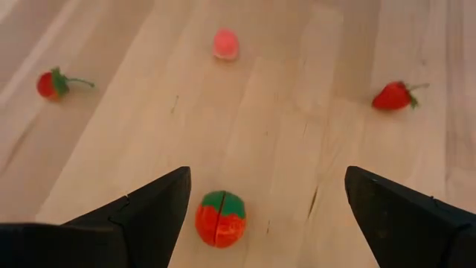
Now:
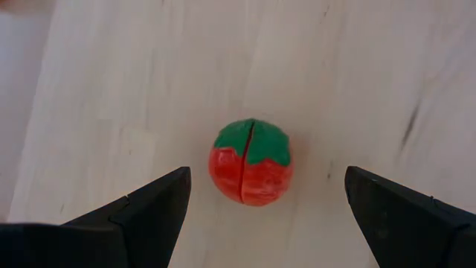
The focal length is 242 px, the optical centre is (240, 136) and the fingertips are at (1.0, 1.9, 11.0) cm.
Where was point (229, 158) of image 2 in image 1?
[210, 212]
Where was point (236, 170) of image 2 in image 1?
[213, 220]
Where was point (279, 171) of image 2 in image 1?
[238, 221]
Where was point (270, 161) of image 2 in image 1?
[234, 214]
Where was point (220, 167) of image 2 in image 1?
[204, 218]
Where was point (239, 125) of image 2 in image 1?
[218, 194]
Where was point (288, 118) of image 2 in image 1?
[245, 193]
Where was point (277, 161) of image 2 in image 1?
[238, 215]
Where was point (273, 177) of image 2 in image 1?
[235, 224]
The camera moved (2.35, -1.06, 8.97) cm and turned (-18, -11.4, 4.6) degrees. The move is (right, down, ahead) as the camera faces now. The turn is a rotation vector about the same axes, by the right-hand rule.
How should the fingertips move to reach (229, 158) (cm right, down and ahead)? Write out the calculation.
Same point in image 1: (210, 212)
Lens distortion: small
Corrected for the turn = (210, 212) rotated by (18, 11.4, -4.6) degrees = (262, 133)
Parallax in x = 262 − 229 = 33 px
Pixels from centre = 262 − 240 = 22 px
Depth = (focal length × move right − pixels from centre × move ahead) / parallax = (242 × 2.35 − 22 × 8.97) / 33 = (568.7 − 197.34) / 33 = 371.36 / 33 = 11.3 cm
Right of the camera = (x − centre x) × depth / focal length = (229 − 240) × 11.3 / 242 = -0.5 cm
Down from the camera = (y − centre y) × depth / focal length = (158 − 136) × 11.3 / 242 = 1.0 cm
From the fingertips = (right, down, depth) − fingertips = (-0.5, 1.0, 11.3) − (1.0, 1.9, 11.0) = (-1.5, -0.9, 0.3) cm
Between the fingers? maybe
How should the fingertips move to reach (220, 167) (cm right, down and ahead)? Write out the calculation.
Same point in image 1: (204, 218)
Lens distortion: small
Corrected for the turn = (204, 218) rotated by (18, 11.4, -4.6) degrees = (257, 139)
Parallax in x = 257 − 220 = 37 px
Pixels from centre = 257 − 240 = 17 px
Depth = (focal length × move right − pixels from centre × move ahead) / parallax = (242 × 2.35 − 17 × 8.97) / 37 = (568.7 − 152.49) / 37 = 416.21 / 37 = 11.2 cm
Right of the camera = (x − centre x) × depth / focal length = (220 − 240) × 11.2 / 242 = -0.9 cm
Down from the camera = (y − centre y) × depth / focal length = (167 − 136) × 11.2 / 242 = 1.4 cm
From the fingertips = (right, down, depth) − fingertips = (-0.9, 1.4, 11.2) − (1.0, 1.9, 11.0) = (-1.9, -0.5, 0.2) cm
Between the fingers? yes
